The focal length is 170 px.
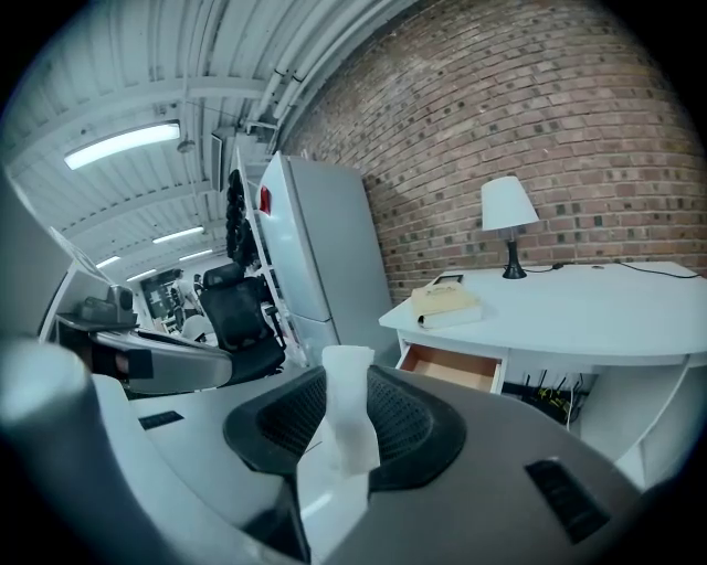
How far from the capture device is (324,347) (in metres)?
0.91

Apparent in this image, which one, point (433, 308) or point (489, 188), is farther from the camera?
point (489, 188)

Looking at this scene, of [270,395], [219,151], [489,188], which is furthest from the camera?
[219,151]

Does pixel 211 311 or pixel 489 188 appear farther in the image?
pixel 211 311

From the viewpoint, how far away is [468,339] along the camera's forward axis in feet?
1.01

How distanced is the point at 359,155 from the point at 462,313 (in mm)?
1198

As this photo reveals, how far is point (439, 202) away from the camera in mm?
777

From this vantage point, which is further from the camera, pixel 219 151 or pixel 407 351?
pixel 219 151

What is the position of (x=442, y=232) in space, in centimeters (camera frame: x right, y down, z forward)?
(50.1, -27.7, 81.8)

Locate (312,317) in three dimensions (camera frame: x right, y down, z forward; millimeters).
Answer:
(-202, 183, 876)

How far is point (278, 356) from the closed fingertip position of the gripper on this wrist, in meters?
1.11

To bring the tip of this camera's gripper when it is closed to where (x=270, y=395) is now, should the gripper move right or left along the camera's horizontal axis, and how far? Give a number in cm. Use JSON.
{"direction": "left", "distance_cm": 2.9}

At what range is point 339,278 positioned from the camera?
863 millimetres

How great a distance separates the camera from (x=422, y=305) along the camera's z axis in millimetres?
430

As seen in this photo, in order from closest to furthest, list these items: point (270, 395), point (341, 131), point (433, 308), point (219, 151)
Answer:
1. point (270, 395)
2. point (433, 308)
3. point (341, 131)
4. point (219, 151)

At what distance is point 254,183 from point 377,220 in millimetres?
940

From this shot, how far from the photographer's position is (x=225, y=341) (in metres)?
1.16

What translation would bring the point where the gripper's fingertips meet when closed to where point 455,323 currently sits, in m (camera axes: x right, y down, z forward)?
(0.260, 0.044, 0.249)

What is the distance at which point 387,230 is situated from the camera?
1073 mm

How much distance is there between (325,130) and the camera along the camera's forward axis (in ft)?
3.72

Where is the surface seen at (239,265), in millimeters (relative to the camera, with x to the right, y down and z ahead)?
(-951, -155, 1286)

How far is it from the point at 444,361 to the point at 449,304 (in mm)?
245

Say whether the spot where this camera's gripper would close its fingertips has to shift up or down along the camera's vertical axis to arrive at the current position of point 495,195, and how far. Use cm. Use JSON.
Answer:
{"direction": "up", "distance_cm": 36.0}

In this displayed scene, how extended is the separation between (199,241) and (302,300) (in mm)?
4549

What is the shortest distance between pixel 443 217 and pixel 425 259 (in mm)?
262

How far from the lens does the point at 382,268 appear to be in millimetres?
1103

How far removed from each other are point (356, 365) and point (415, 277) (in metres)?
1.02
